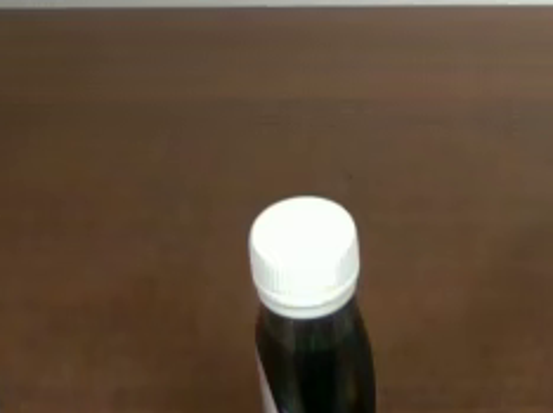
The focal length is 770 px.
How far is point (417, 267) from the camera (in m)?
0.359
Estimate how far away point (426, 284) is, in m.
0.349
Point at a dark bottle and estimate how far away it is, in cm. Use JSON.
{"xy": [303, 239], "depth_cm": 20.8}
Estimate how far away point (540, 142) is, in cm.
44.9
